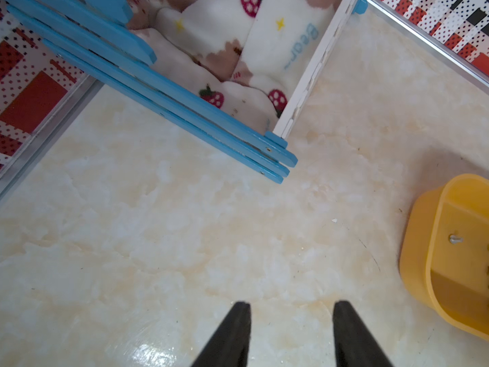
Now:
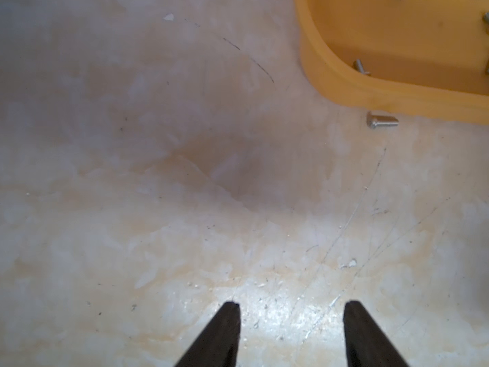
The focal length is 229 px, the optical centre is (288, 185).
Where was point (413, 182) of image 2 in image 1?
[446, 356]
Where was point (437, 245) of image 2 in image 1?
out of view
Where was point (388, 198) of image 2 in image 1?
[431, 363]
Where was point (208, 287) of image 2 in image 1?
out of view
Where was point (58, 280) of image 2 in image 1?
hidden
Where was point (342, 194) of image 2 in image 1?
[406, 352]
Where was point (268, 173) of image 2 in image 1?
[367, 327]
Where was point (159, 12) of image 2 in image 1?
[330, 216]
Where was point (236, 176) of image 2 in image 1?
hidden
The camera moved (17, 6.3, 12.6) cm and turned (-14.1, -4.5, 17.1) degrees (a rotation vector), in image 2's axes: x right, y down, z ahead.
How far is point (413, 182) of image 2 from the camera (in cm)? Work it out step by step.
In image 1: (446, 356)
Lens distortion: small, but non-square pixels can throw off triangulation
Depth by eye ≈ 18.8 cm
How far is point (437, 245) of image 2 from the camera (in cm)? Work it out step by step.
In image 1: out of view, so can't triangulate
Depth by eye ≈ 19.1 cm
